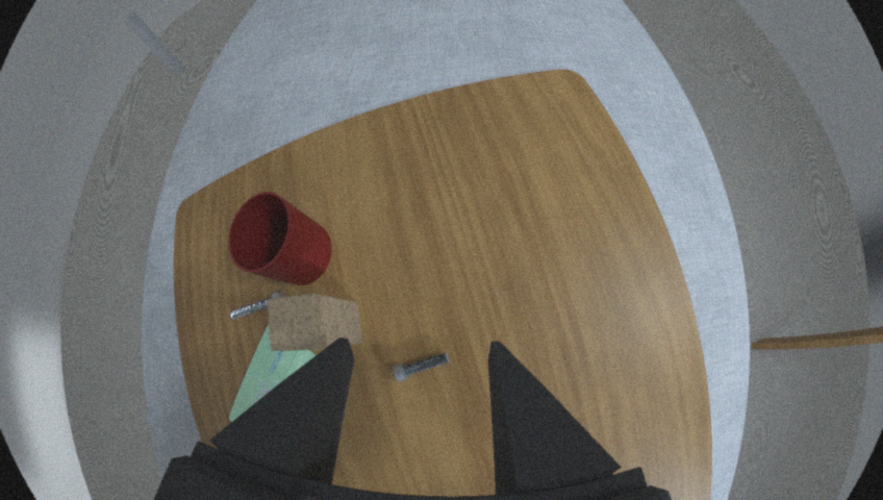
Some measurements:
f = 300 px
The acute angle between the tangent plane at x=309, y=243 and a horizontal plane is 90 deg.
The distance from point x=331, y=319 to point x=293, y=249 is 0.038 m.
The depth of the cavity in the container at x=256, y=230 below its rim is 0.040 m.
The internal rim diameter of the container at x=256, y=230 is 0.038 m.
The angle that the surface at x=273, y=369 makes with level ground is 0 deg.
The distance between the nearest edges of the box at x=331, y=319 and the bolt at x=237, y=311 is 0.022 m.
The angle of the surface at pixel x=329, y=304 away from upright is 0 deg.
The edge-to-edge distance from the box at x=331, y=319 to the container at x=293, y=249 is 0.015 m.
